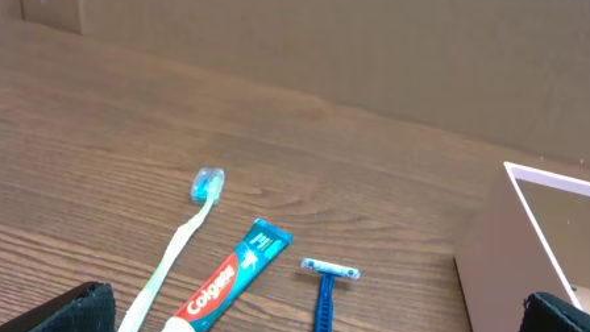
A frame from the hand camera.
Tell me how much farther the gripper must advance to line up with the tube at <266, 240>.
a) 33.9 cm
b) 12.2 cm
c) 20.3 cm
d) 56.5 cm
c)
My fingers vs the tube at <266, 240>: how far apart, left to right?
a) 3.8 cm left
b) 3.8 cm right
a)
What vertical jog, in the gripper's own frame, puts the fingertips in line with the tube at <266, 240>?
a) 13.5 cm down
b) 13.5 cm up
a)
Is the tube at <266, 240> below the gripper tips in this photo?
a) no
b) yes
a)
